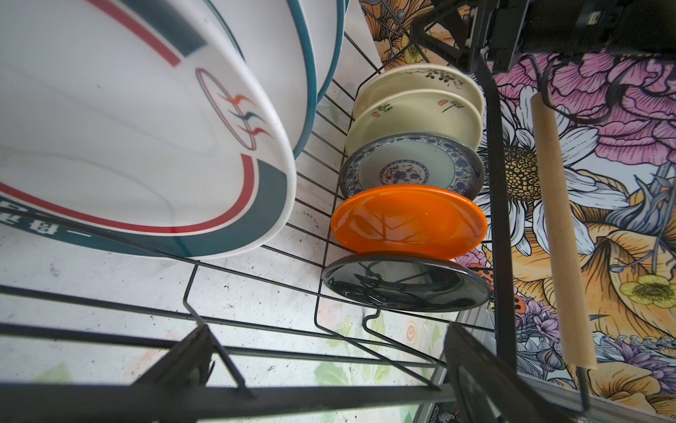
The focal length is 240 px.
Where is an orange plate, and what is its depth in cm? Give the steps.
Pixel: (421, 219)
Opposite edges: (333, 214), (487, 226)
Apparent size = √((487 − 333)² + (226 − 214)²) = 154 px
Physical size ≈ 13.9 cm
Depth = focal length × physical size ÷ apparent size = 240 × 13.9 ÷ 154 = 21.7 cm
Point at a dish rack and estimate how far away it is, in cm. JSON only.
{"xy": [151, 398], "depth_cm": 6.0}
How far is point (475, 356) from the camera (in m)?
0.079
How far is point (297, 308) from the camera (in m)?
0.249
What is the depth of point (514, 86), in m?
0.375
